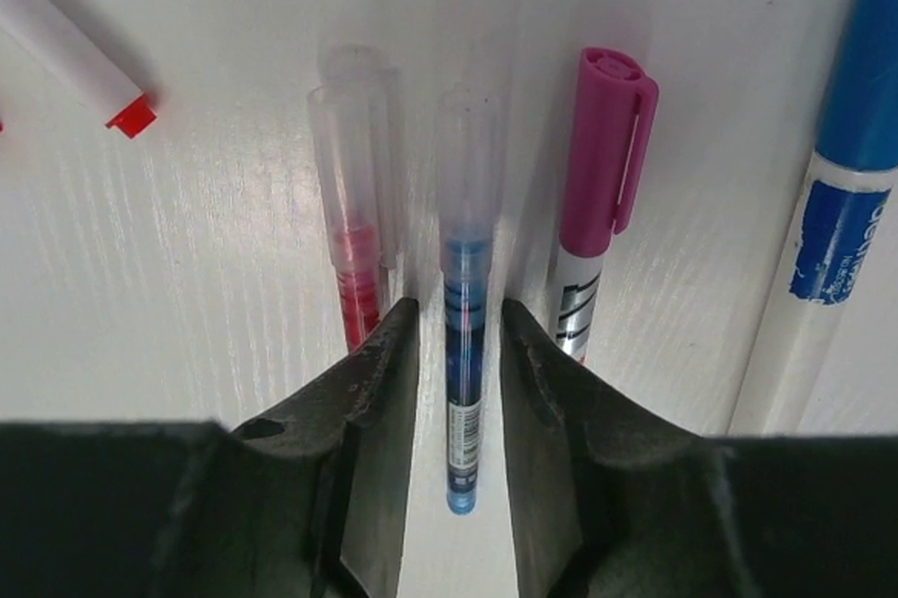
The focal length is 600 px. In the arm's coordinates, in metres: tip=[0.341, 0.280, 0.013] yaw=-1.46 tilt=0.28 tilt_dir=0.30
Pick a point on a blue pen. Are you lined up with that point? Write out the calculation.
Blue pen: pixel (462, 275)
Spot straight below the gripper: (459, 305)
Gap right in the image ~ 0.001 m
Gap up in the image ~ 0.018 m
Image right, in the arm's axes = (cos(yaw), sin(yaw)) = (cos(-1.46), sin(-1.46)) = (0.111, -0.994)
Image up, in the arm's axes = (-sin(yaw), cos(yaw)) = (0.994, 0.111)
Move = gap right * image right + gap up * image up = 0.001 * (0.111, -0.994) + 0.018 * (0.994, 0.111) = (0.018, 0.001) m
Goal = tip + move = (0.341, 0.280) + (0.018, 0.001) = (0.359, 0.281) m
Distance to move = sqrt(0.018**2 + 0.001**2) = 0.018 m
Lined up (within 0.02 m)? 0.018 < 0.02, so yes
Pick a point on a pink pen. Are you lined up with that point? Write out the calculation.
Pink pen: pixel (593, 223)
Spot straight below the gripper: (459, 305)
Gap right in the image ~ 0.028 m
Gap up in the image ~ 0.032 m
Image right, in the arm's axes = (cos(yaw), sin(yaw)) = (cos(-1.46), sin(-1.46)) = (0.111, -0.994)
Image up, in the arm's axes = (-sin(yaw), cos(yaw)) = (0.994, 0.111)
Move = gap right * image right + gap up * image up = 0.028 * (0.111, -0.994) + 0.032 * (0.994, 0.111) = (0.035, -0.024) m
Goal = tip + move = (0.341, 0.280) + (0.035, -0.024) = (0.376, 0.256) m
Distance to move = sqrt(0.035**2 + (-0.024)**2) = 0.042 m
Lined up (within 0.02 m)? 0.042 >= 0.02, so no
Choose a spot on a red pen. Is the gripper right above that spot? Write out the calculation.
Red pen: pixel (358, 269)
Spot straight below the gripper: (459, 305)
Gap right in the image ~ -0.024 m
Gap up in the image ~ 0.015 m
Image right, in the arm's axes = (cos(yaw), sin(yaw)) = (cos(-1.46), sin(-1.46)) = (0.111, -0.994)
Image up, in the arm's axes = (-sin(yaw), cos(yaw)) = (0.994, 0.111)
Move = gap right * image right + gap up * image up = -0.024 * (0.111, -0.994) + 0.015 * (0.994, 0.111) = (0.012, 0.026) m
Goal = tip + move = (0.341, 0.280) + (0.012, 0.026) = (0.353, 0.306) m
Distance to move = sqrt(0.012**2 + 0.026**2) = 0.029 m
Lined up (within 0.02 m)? 0.029 >= 0.02, so no
